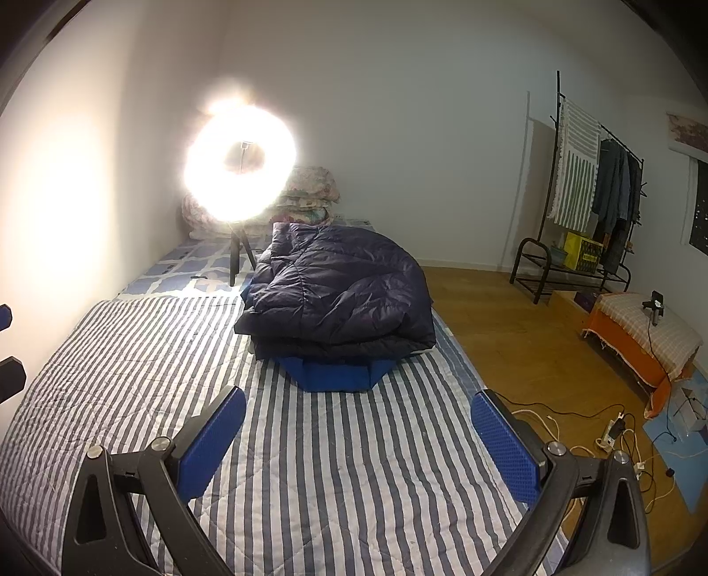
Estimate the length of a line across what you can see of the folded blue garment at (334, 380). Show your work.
Physical size: about 4.5 cm
Opposite edges: (334, 392), (335, 364)
Apparent size = sqrt((335 - 334)^2 + (392 - 364)^2) = 28 px
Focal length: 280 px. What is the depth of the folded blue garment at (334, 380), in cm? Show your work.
Depth = focal length * physical size / apparent size = 280 * 4.5 / 28 = 45.0 cm
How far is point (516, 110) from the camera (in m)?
1.542
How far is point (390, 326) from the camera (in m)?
0.380
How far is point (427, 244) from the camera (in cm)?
192.8
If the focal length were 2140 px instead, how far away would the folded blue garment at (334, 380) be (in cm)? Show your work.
Depth = focal length * physical size / apparent size = 2140 * 4.5 / 28 = 343.9 cm
